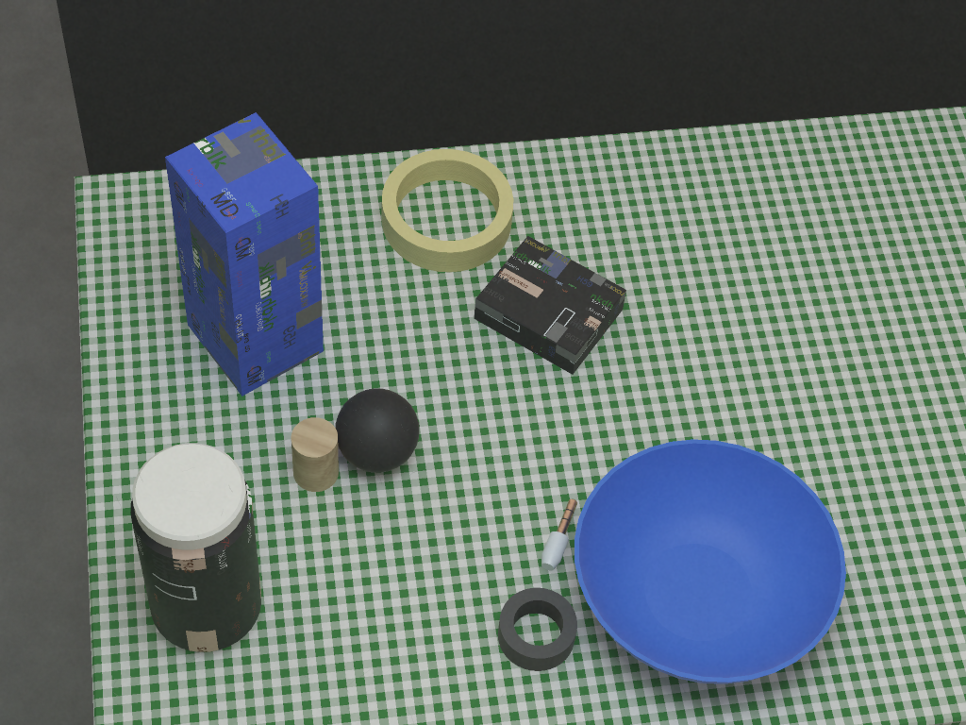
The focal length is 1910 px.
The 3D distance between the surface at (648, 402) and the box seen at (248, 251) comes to 0.31 metres.
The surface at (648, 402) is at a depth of 1.34 metres.
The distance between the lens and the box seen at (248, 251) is 1.20 metres.
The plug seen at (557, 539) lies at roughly 1.26 metres from the camera.
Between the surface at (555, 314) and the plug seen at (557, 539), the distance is 0.17 metres.
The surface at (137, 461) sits 1.30 metres from the camera.
